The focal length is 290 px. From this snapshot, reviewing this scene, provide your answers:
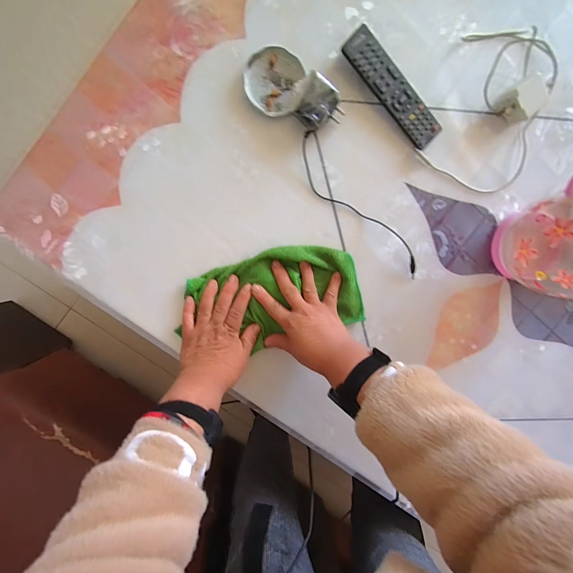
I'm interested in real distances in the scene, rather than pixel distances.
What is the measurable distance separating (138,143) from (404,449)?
464 mm

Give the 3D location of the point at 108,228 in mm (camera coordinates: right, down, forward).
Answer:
(-244, -79, 392)

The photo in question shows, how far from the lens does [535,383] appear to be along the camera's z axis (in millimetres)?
488

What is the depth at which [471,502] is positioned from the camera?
0.637 ft

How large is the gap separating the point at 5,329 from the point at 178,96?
762 millimetres

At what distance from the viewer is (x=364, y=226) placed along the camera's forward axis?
1.389 ft

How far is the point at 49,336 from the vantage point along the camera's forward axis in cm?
81.6

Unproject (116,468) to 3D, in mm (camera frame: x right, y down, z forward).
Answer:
(-143, 153, 242)

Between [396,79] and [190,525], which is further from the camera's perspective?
[396,79]

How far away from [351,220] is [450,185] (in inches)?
6.06

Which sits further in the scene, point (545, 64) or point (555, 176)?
point (555, 176)

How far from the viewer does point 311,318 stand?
377mm

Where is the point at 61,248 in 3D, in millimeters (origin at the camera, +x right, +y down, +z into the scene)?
(-307, -52, 390)

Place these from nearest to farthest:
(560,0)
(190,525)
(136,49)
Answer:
1. (190,525)
2. (136,49)
3. (560,0)

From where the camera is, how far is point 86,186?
1.255 feet

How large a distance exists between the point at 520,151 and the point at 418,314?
28.0 cm

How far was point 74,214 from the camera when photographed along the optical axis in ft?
1.26

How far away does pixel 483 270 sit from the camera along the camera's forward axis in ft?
1.47

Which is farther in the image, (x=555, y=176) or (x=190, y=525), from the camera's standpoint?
(x=555, y=176)

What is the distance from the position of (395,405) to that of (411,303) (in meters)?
0.23

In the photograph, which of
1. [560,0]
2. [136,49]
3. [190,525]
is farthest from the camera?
[560,0]

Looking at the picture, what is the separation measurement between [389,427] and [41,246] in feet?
1.57

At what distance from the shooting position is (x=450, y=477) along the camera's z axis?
21.1 centimetres
